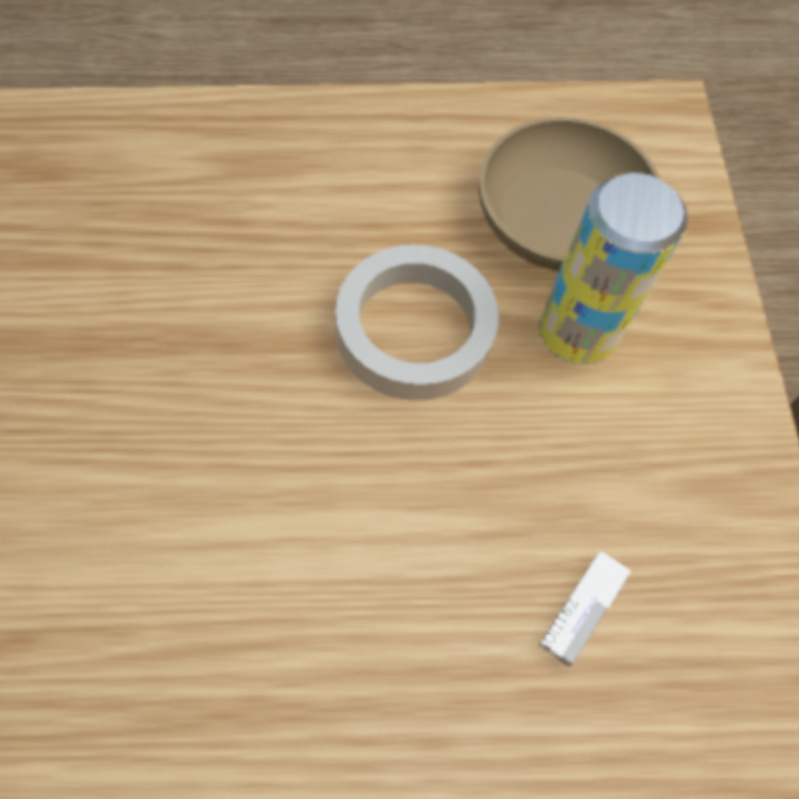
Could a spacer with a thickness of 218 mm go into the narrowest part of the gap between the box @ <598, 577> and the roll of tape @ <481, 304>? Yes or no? No
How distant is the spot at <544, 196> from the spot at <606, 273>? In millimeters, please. 168
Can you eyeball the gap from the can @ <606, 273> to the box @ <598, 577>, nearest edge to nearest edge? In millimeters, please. 127
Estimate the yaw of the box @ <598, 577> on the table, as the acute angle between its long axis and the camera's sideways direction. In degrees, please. 55
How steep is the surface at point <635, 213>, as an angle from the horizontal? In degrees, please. 0
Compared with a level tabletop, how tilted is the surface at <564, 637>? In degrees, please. 1
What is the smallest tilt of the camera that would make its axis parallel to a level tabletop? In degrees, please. 64
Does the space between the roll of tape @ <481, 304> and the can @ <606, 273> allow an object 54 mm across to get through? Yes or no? No
